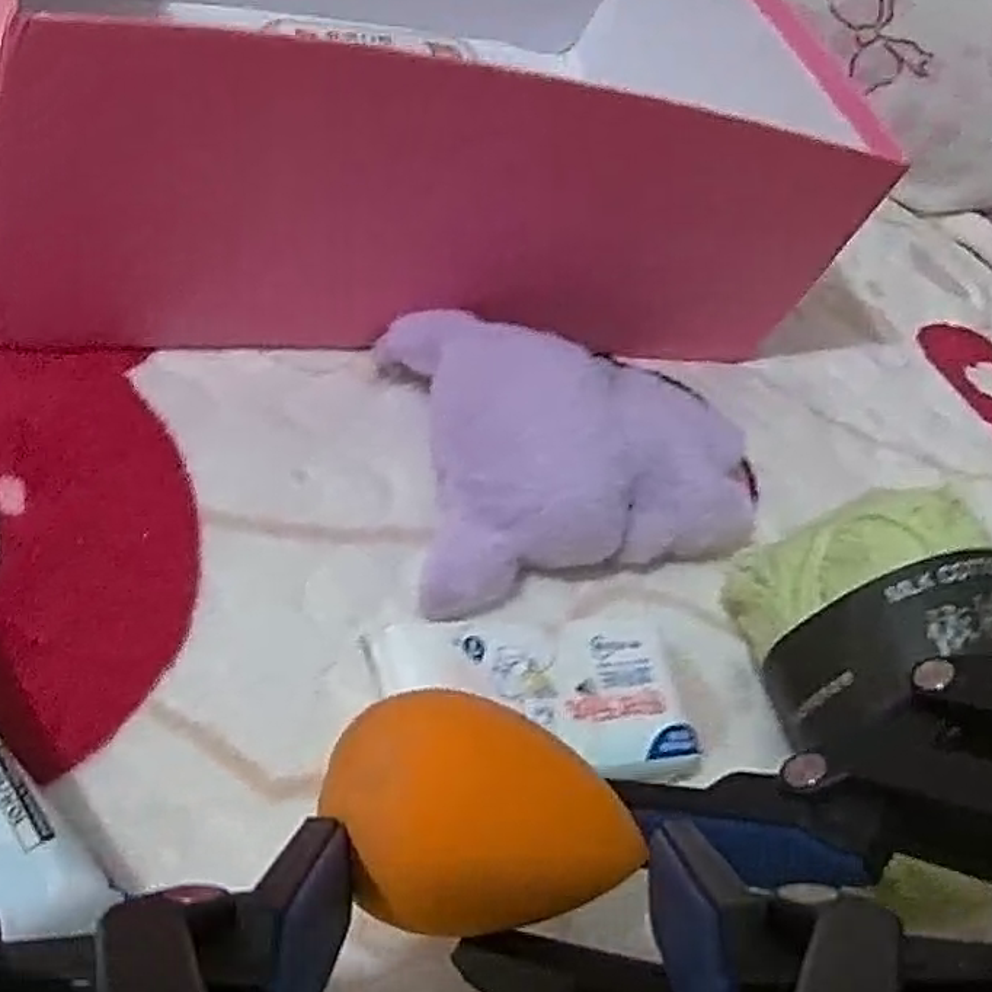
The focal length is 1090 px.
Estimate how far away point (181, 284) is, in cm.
28.0
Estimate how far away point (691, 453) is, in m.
0.318
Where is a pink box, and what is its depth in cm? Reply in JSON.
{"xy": [316, 60], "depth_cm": 22.8}
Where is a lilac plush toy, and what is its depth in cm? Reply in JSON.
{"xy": [566, 460], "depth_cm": 29.3}
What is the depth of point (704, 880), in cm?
11.8
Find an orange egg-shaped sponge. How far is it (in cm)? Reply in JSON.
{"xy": [477, 828], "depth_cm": 14.8}
